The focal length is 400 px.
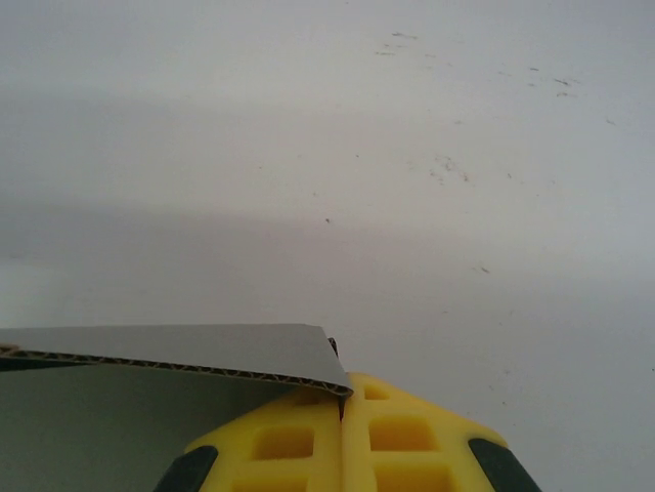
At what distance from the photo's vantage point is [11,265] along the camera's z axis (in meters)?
0.201

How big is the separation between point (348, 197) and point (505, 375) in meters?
0.137

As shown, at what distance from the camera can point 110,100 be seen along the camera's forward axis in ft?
0.841

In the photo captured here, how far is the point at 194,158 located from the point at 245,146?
0.032 meters

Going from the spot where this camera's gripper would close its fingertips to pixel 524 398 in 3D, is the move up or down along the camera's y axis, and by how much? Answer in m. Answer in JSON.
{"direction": "down", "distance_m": 0.047}

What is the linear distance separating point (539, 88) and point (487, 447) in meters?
0.352

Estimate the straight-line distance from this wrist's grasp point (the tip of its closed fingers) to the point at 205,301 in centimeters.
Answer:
13.4

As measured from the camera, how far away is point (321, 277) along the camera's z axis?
227mm

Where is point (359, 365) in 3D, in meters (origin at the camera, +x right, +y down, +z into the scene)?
(0.016, 0.063, 0.208)

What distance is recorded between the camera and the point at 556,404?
21.6 centimetres

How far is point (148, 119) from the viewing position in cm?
25.5

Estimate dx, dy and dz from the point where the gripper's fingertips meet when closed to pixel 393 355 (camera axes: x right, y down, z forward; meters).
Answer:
(0.033, 0.023, 0.120)

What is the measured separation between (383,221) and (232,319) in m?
0.108

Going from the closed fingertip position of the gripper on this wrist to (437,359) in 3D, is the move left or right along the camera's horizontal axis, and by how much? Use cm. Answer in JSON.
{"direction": "right", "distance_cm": 5.8}

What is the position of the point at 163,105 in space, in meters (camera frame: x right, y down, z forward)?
(-0.110, -0.092, 0.262)

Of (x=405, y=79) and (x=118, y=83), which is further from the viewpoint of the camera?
(x=405, y=79)

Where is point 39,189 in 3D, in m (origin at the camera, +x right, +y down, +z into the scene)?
(-0.163, -0.031, 0.222)

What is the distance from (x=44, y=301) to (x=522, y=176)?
0.998ft

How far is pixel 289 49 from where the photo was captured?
0.305m

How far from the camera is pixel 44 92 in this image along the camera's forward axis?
251 millimetres

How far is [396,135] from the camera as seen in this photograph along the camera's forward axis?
283mm

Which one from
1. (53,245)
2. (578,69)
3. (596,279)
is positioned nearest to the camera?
(53,245)

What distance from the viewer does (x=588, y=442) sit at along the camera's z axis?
21.0 centimetres

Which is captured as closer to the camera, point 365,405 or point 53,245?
point 365,405

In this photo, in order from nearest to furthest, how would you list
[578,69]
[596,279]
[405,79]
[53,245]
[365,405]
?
[365,405], [53,245], [596,279], [405,79], [578,69]

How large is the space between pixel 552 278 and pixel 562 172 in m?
0.092

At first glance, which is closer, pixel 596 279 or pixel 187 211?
pixel 187 211
